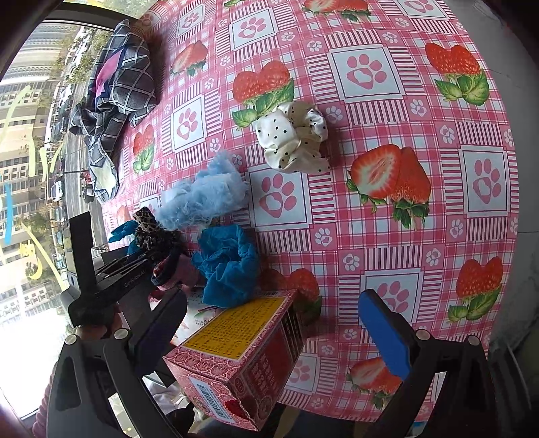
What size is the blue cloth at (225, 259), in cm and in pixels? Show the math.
Physical size ≈ 9.7 cm
Endpoints: (216, 226), (237, 305)
Size in pixels = √((237 - 216)² + (305 - 226)²) = 82 px
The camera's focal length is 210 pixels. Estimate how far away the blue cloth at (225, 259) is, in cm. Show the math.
Distance = focal length · physical size / size in pixels = 210 · 9.7 / 82 = 24.8 cm
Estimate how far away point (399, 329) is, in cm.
7.0
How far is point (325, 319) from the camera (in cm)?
23.5
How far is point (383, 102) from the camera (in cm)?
16.0
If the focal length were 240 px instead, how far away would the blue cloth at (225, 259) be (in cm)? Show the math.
Distance = focal length · physical size / size in pixels = 240 · 9.7 / 82 = 28.4 cm
